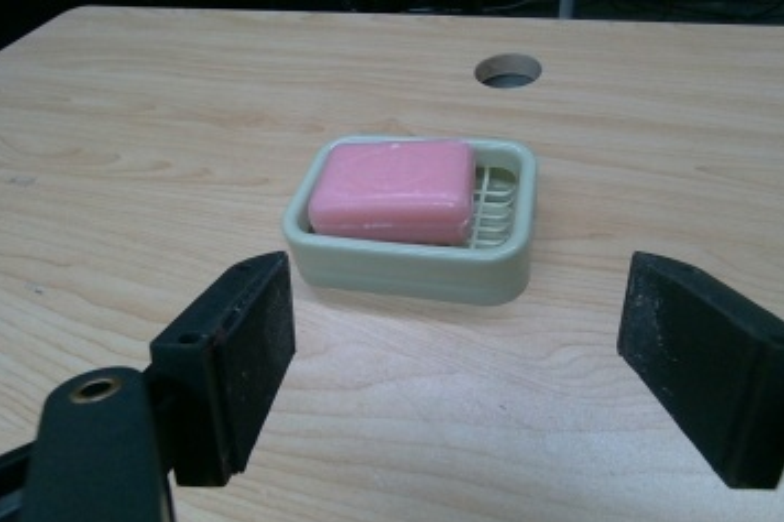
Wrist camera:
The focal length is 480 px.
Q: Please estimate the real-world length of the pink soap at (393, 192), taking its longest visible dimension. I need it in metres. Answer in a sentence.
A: The actual length of the pink soap at (393, 192) is close to 0.076 m.
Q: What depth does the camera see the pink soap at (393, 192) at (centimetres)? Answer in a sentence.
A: Along the camera's viewing axis, the pink soap at (393, 192) is 22.3 cm out.
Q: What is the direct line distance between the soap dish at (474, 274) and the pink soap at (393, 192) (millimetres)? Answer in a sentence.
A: The soap dish at (474, 274) and the pink soap at (393, 192) are 53 mm apart.
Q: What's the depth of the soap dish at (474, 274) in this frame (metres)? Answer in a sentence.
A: The camera sees the soap dish at (474, 274) at a depth of 0.215 m.
